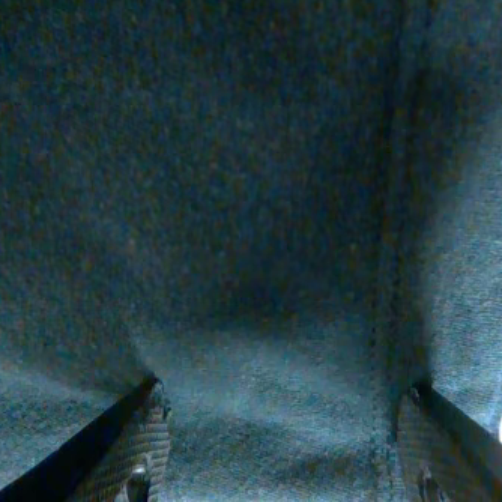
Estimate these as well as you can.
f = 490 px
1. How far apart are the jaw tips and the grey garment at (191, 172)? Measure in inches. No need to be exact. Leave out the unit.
2
